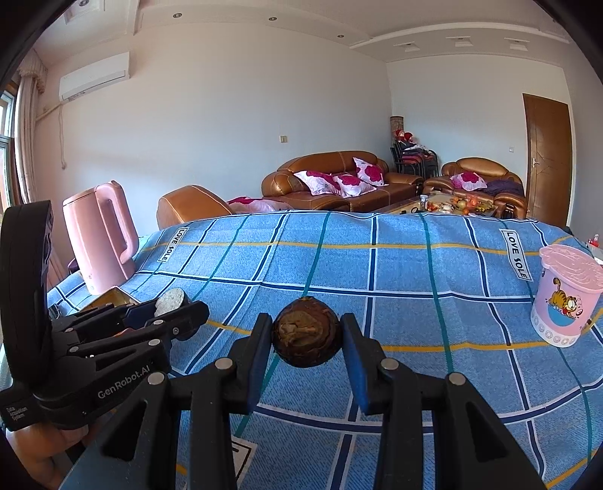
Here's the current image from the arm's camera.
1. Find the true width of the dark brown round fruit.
3.5 cm
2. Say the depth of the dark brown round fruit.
10.7 cm
